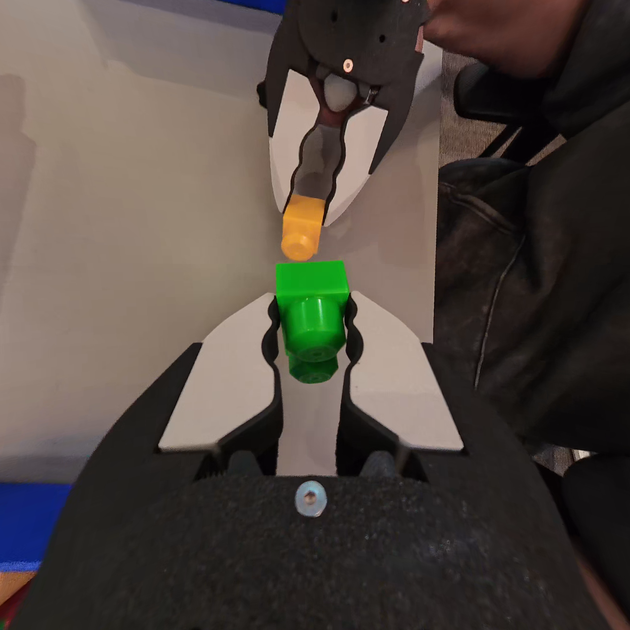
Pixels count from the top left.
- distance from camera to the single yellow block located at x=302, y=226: 21.3 cm.
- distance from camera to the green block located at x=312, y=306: 11.0 cm.
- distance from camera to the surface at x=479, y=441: 6.2 cm.
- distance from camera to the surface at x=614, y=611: 21.0 cm.
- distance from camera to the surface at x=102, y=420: 24.3 cm.
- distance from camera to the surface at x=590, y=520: 24.5 cm.
